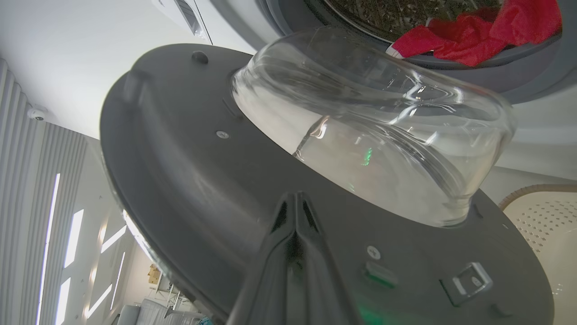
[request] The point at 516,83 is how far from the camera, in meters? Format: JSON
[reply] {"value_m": 0.249}
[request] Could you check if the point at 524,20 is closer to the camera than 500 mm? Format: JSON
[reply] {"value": true}
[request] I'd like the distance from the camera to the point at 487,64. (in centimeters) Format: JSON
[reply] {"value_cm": 28.3}
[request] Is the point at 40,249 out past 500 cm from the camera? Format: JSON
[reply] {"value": false}
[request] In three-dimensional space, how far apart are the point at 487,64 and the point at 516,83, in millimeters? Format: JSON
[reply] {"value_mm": 52}
